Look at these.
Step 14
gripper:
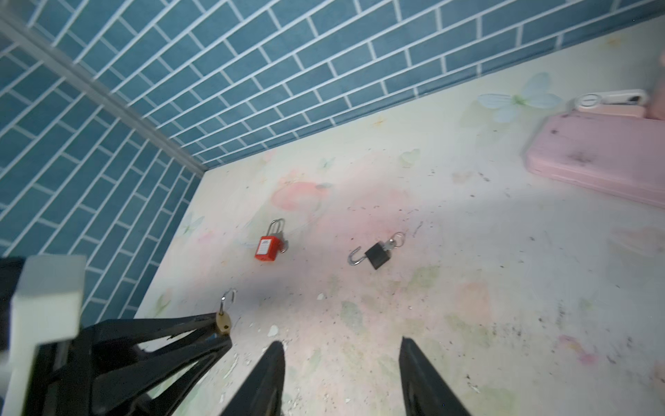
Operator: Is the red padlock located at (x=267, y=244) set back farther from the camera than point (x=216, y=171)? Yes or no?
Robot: No
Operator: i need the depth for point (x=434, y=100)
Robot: Approximately 482 mm
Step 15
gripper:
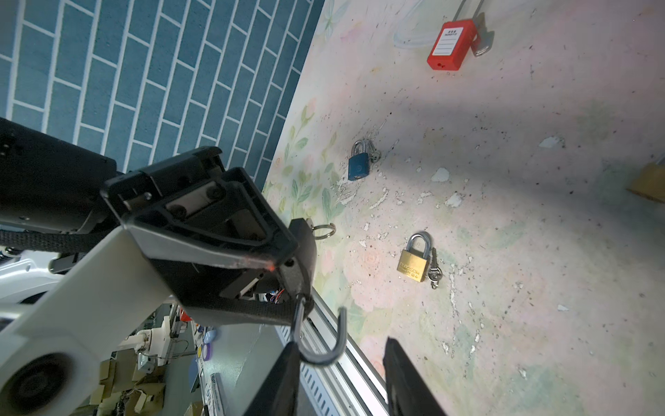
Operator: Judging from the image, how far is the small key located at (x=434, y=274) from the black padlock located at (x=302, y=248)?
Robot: Approximately 209 mm
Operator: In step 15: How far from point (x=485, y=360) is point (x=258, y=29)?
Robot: Approximately 747 mm
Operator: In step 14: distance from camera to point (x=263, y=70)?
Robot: Approximately 543 mm
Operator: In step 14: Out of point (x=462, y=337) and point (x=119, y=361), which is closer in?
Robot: Point (x=119, y=361)
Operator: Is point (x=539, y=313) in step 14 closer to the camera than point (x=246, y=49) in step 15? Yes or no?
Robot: Yes
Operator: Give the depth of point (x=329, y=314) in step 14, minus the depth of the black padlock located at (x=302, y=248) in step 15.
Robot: 250 mm
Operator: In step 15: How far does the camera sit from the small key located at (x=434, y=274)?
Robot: Approximately 274 mm
